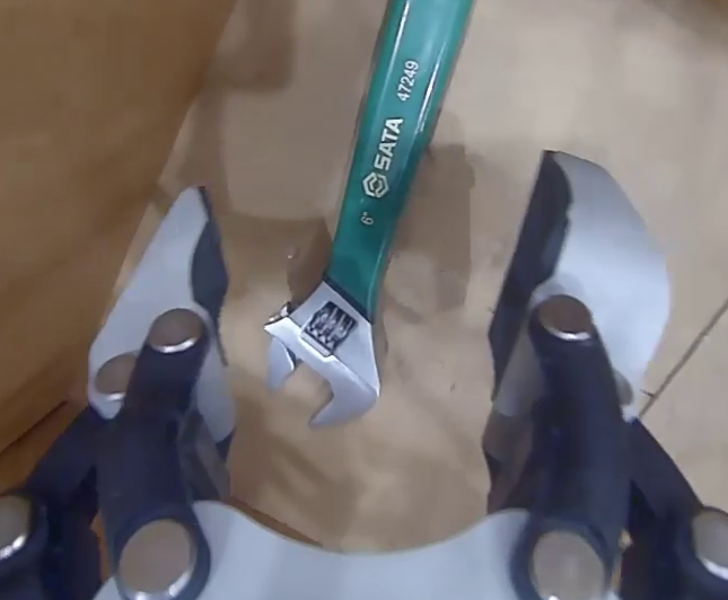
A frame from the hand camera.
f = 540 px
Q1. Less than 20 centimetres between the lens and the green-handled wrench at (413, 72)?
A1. yes

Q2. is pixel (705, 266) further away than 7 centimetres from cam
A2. yes

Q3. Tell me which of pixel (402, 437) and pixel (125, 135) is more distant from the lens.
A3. pixel (402, 437)

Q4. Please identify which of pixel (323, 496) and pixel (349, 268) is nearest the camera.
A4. pixel (349, 268)

